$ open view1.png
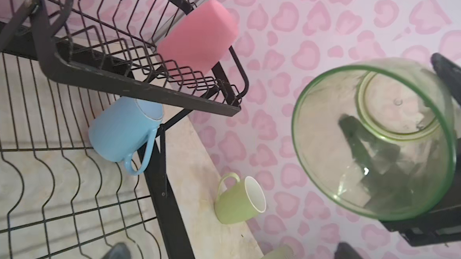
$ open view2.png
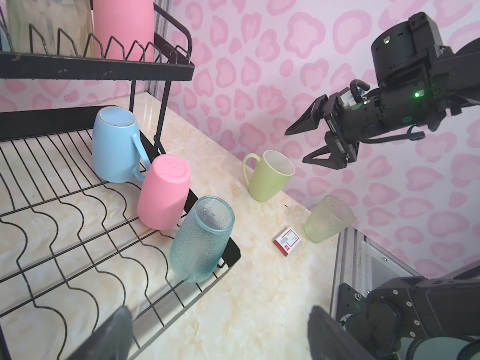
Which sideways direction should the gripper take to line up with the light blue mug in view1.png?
left
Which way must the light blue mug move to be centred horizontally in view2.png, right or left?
right
